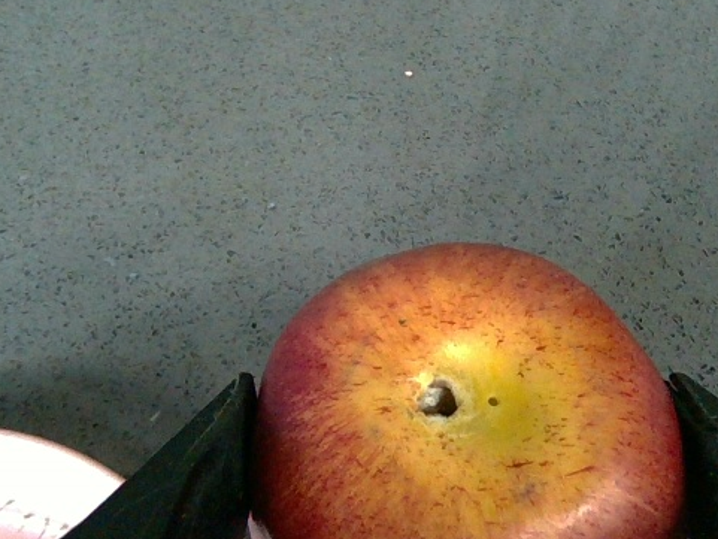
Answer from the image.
By how much does the camera's distance to the point at <161, 379> exceed its distance to the point at <599, 381>?
Answer: 13.7 cm
the depth at the point at <66, 457>?
Answer: 17.5 cm
am i right that the point at <51, 239> is further from camera than the point at <667, 481>
(yes/no)
Answer: yes
How far is the point at <208, 493> from where the picture was taken?
Answer: 8.0 cm
What is the depth value of the point at <84, 2>?
Answer: 32.6 cm
